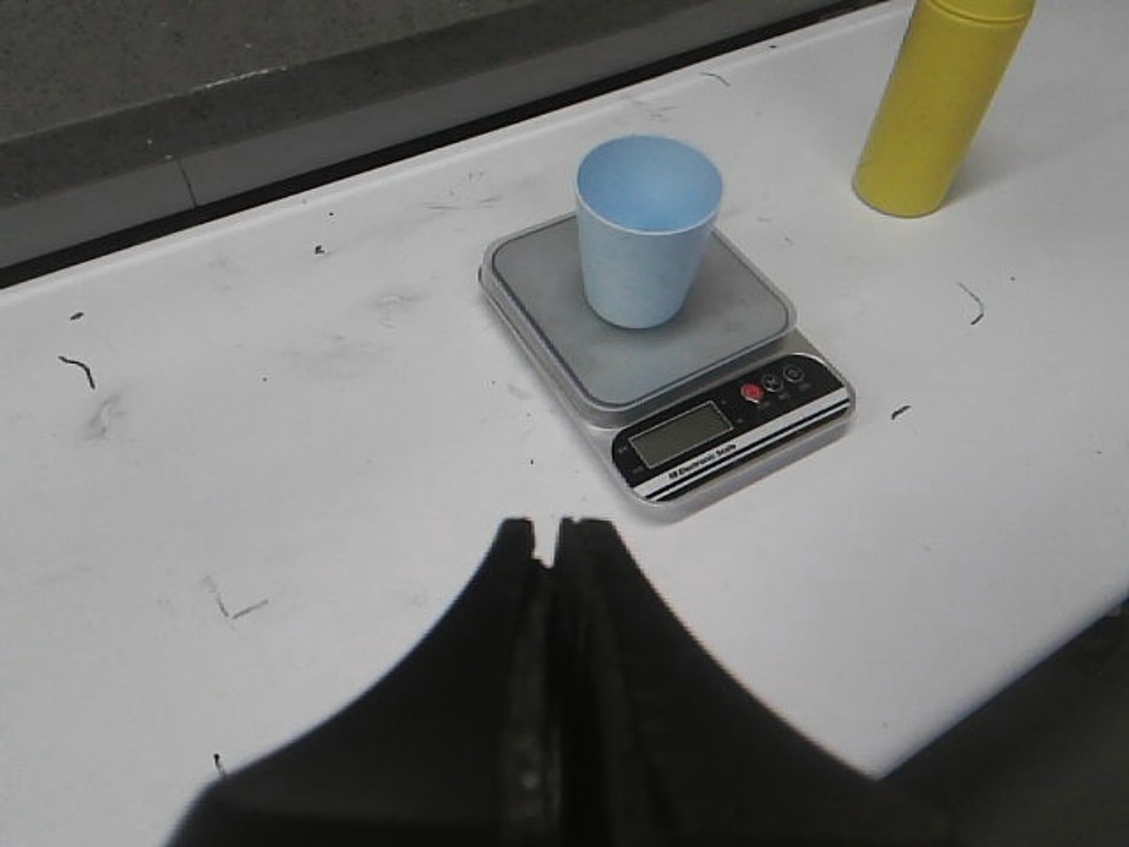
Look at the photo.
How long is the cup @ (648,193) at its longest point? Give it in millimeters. 100 mm.
